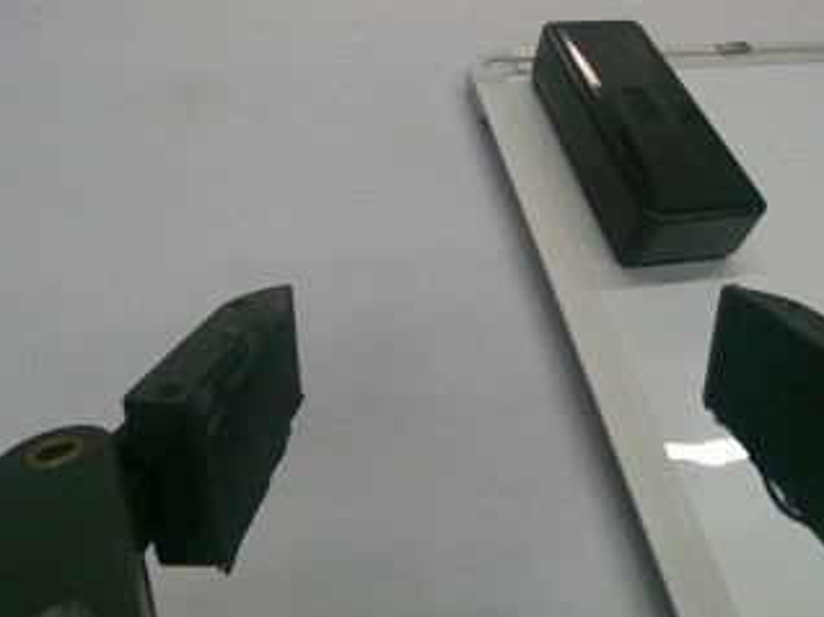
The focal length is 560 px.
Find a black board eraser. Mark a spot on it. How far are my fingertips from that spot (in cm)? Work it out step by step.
Where the fingertips would meet: at (496, 321), depth ≈ 11.2 cm
Black board eraser: at (677, 200), depth ≈ 20.1 cm
Forward = object depth − fingertip depth = 20.1 − 11.2 = 8.9 cm
Right of the fingertips ≈ 7.3 cm
Down from the fingertips ≈ -4.2 cm
Distance = √(forward² + right² + down²) = √(8.9² + 7.3² + (-4.2)²) = 12.3 cm
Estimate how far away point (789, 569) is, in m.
0.162
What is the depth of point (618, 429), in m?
0.177
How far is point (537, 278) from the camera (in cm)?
21.8
